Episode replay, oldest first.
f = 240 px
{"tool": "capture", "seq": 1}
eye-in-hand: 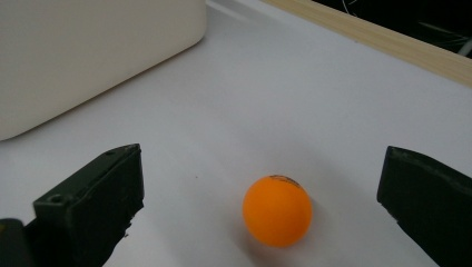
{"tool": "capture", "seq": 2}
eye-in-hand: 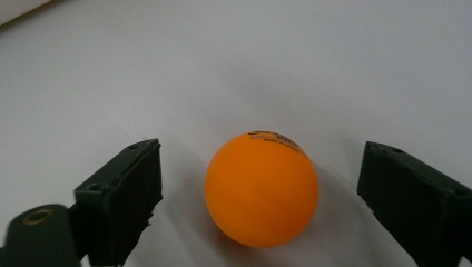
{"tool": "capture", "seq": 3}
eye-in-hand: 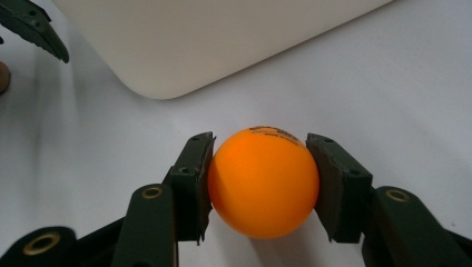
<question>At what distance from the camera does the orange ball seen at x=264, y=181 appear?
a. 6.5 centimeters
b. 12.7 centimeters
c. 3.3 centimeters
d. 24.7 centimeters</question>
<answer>a</answer>
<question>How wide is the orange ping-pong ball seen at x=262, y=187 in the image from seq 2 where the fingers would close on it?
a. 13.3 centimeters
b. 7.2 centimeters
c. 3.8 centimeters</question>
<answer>c</answer>
